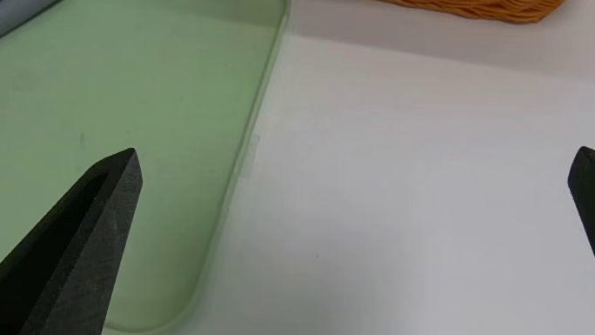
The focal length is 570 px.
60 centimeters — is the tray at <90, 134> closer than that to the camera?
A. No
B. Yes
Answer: B. Yes
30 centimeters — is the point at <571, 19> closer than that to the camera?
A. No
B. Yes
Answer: A. No
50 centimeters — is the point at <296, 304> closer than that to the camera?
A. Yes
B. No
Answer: A. Yes
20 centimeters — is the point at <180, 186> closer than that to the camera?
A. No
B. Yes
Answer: A. No
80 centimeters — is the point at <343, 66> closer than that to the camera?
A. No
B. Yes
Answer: B. Yes
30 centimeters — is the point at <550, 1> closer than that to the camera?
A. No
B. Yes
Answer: A. No
